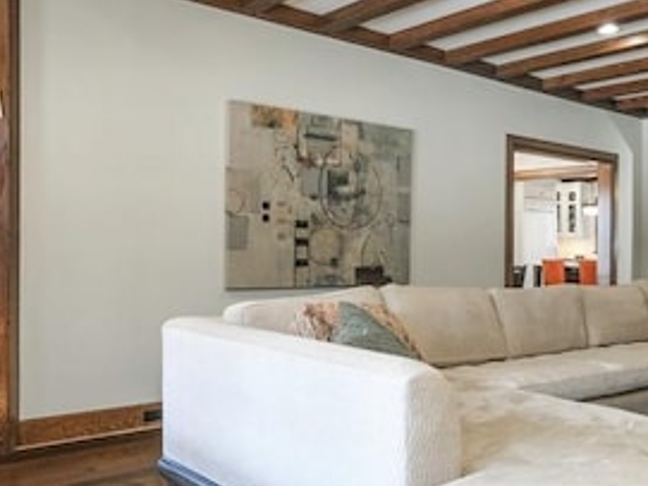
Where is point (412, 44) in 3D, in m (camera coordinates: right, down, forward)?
(0.67, -1.45, 5.06)

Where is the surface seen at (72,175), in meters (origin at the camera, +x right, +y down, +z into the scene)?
(-1.31, -0.36, 4.01)

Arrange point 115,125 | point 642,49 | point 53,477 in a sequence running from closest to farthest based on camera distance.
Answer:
point 53,477 → point 115,125 → point 642,49

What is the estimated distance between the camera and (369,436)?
1866 millimetres

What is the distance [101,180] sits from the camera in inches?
161

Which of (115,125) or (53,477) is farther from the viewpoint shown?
(115,125)

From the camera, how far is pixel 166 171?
4267mm

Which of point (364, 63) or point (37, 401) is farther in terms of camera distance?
point (364, 63)

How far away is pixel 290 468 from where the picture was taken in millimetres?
2221

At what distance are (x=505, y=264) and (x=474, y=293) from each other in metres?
2.13

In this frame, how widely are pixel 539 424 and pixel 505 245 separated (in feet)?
12.4

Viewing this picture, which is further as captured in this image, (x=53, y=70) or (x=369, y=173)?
(x=369, y=173)

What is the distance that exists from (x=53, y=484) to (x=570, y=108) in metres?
5.32

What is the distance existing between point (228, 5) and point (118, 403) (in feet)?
8.00

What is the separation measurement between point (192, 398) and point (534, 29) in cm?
337

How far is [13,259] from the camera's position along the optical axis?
3.85 m

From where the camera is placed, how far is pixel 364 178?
5006mm

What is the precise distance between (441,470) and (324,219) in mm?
3151

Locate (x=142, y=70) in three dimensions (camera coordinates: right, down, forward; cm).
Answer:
(-100, -99, 420)

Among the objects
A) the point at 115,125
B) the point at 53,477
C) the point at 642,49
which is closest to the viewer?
the point at 53,477

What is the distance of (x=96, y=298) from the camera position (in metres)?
4.09

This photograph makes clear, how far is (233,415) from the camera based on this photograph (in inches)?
101

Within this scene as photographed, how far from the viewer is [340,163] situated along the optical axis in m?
4.89
